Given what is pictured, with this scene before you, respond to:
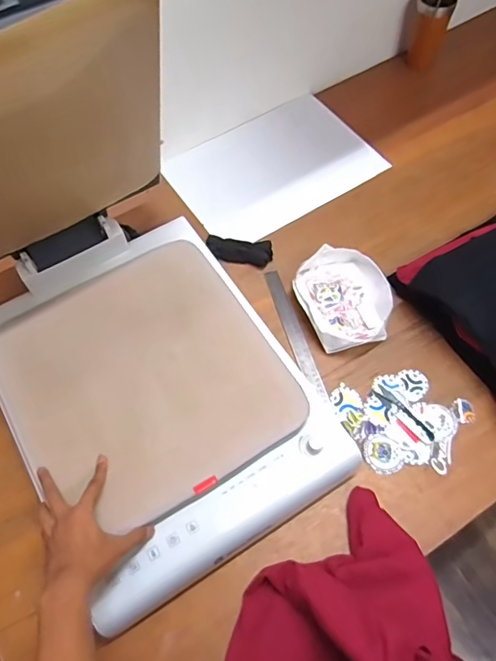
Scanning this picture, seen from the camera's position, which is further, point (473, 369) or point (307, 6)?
point (307, 6)

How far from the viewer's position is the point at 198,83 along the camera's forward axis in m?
1.106

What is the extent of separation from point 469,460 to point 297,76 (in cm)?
92.6

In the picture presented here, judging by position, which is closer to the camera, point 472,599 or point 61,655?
point 61,655

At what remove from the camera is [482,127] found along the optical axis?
1134mm

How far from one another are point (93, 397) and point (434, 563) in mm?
1187

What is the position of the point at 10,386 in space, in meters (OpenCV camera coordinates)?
(-0.360, 0.085, 0.721)

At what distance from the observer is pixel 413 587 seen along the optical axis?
0.630 metres

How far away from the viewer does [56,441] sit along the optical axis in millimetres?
683

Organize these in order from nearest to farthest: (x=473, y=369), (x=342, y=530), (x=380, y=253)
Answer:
1. (x=342, y=530)
2. (x=473, y=369)
3. (x=380, y=253)

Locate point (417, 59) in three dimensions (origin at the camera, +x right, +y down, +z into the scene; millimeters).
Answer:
(400, -641, 1181)

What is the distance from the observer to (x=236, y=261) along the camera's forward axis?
93.6cm

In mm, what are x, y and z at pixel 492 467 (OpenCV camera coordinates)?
(382, 215, 756)

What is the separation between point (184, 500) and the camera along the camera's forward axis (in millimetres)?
665

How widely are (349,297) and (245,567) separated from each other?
1.643 ft

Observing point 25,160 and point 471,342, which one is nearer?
point 25,160

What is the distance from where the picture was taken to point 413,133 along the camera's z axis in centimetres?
113.3

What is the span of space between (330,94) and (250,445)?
951mm

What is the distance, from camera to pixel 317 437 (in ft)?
2.310

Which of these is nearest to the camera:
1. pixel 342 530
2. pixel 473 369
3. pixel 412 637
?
pixel 412 637

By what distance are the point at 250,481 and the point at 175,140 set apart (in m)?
0.835

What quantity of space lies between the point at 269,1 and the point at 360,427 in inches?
35.68

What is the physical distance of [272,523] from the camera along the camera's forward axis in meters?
0.684
